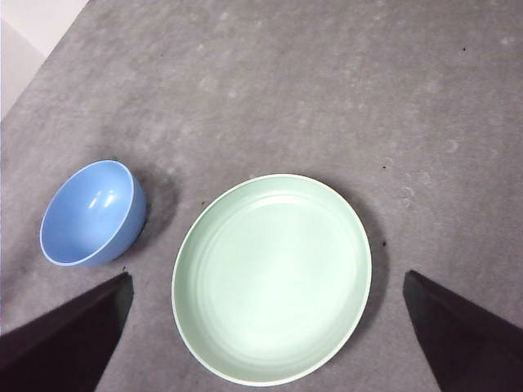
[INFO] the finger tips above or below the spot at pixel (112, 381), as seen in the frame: above
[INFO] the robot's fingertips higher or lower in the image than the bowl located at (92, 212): lower
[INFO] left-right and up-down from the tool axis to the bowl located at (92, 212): left by 23.1 centimetres, down by 12.6 centimetres
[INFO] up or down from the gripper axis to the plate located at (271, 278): down
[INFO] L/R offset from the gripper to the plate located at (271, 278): right by 0.3 centimetres
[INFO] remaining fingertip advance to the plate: 20.1 centimetres
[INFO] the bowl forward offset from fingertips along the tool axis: 34.2 centimetres
